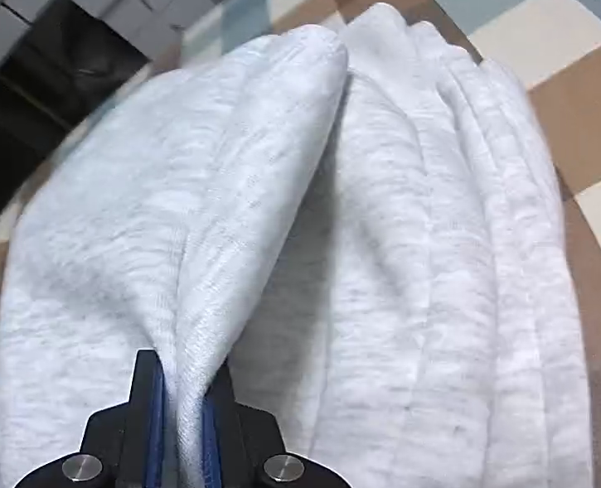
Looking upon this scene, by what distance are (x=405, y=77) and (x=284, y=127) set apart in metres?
0.077

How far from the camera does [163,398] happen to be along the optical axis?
105mm

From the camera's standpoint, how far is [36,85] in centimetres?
185.3

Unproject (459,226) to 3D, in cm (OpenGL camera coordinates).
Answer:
(5.0, 0.5, -15.5)

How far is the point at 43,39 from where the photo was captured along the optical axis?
1878mm

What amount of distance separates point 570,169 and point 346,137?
84 millimetres

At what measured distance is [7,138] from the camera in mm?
1769

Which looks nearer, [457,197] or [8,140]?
[457,197]

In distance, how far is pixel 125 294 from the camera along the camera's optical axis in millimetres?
140

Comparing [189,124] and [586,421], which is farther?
[189,124]

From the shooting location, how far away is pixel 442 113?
0.189 metres

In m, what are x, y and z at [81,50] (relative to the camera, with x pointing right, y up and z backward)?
(-0.840, 0.781, -1.790)

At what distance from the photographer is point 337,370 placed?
14.6 cm

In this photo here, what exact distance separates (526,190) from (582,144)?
35 mm

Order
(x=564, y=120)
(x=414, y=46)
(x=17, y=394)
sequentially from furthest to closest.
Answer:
1. (x=414, y=46)
2. (x=564, y=120)
3. (x=17, y=394)

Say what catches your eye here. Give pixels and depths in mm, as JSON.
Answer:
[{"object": "grey garment", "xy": [334, 238], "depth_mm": 165}]

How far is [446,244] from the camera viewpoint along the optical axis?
0.496 ft

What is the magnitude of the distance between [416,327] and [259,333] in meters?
0.047
